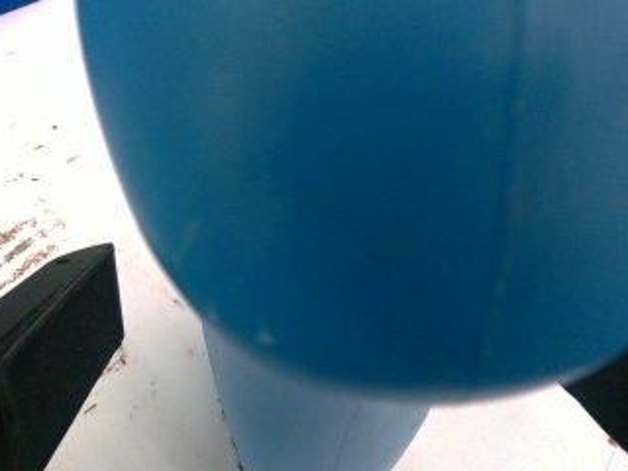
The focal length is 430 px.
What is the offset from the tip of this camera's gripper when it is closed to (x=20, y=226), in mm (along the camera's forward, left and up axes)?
(84, 143, 11)

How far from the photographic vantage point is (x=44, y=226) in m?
0.198

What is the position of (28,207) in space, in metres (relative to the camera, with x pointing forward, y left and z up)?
(0.204, 0.145, 0.014)

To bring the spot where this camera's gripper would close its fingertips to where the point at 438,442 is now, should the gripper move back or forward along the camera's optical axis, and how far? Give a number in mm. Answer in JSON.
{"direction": "forward", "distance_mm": 47}

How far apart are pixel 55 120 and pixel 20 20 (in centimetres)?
13.2

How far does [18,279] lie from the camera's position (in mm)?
181

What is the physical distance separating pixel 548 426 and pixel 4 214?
25.8 cm

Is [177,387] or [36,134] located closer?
[177,387]

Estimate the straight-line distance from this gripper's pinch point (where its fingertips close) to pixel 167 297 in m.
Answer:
0.097

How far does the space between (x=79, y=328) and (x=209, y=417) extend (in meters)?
0.097

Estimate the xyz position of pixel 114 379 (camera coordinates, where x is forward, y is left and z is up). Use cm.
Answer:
(16.0, 7.8, -5.6)

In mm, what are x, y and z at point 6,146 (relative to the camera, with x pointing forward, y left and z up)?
(227, 175, 51)

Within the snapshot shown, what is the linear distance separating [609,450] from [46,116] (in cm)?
31.8

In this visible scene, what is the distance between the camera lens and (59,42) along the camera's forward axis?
291 mm

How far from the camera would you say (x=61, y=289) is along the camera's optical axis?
0.071m

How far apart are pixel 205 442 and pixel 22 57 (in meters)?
0.285

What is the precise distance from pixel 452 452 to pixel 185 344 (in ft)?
0.357

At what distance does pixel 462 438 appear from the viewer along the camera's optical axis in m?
0.161

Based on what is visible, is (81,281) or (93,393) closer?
(81,281)

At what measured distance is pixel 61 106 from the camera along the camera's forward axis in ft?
0.821

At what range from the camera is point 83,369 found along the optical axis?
0.076 meters

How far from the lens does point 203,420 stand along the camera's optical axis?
0.155 m

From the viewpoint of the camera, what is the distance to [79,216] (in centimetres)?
20.4

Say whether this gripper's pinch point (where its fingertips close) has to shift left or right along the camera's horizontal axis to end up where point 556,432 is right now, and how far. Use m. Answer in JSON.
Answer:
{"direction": "right", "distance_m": 0.091}

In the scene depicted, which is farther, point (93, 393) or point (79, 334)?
point (93, 393)

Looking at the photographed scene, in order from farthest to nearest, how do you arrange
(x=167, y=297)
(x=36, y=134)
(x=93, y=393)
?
(x=36, y=134)
(x=167, y=297)
(x=93, y=393)

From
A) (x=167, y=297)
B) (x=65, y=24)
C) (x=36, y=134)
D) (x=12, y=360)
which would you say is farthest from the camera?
(x=65, y=24)
